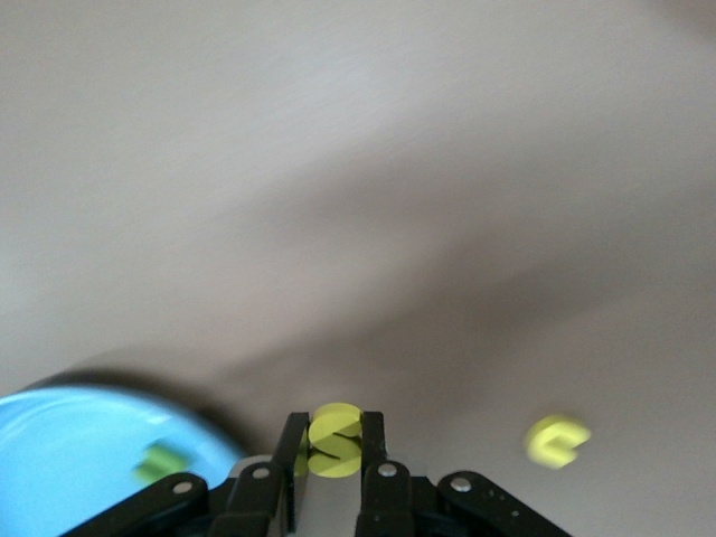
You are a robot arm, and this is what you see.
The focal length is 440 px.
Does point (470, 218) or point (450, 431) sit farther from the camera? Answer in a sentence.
Point (450, 431) lies farther out.
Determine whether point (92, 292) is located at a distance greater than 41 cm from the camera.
no
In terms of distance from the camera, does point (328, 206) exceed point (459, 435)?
no
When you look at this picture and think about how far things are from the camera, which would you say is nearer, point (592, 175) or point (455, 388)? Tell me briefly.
Looks like point (592, 175).
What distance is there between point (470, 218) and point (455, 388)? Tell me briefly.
~9 cm
